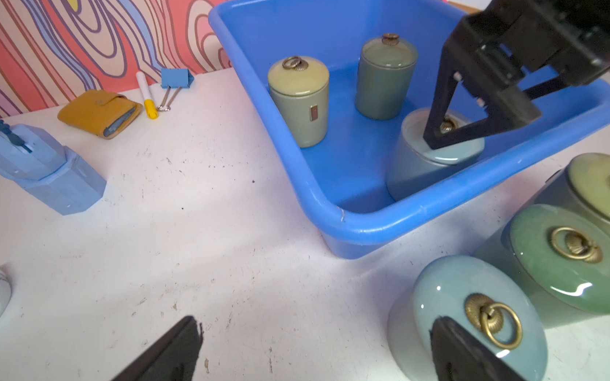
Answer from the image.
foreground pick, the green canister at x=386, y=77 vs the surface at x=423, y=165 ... The surface at x=423, y=165
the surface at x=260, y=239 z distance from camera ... 0.285 m
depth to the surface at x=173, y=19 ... 0.455 m
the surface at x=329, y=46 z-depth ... 0.453 m
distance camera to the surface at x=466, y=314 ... 0.146 m
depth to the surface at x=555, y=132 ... 0.184 m
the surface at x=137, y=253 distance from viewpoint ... 0.283 m
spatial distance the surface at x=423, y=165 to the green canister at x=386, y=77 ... 0.160 m
